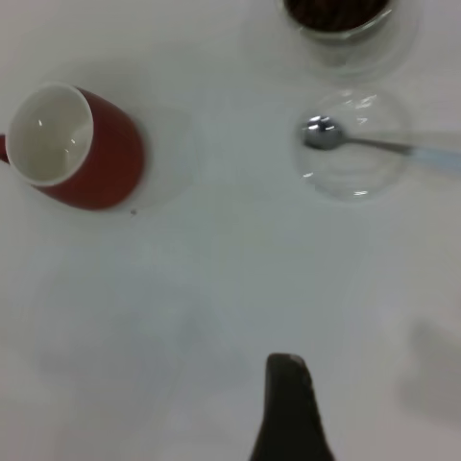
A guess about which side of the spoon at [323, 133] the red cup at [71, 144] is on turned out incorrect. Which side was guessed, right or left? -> right
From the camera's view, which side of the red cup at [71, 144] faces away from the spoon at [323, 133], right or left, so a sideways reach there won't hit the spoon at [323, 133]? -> left
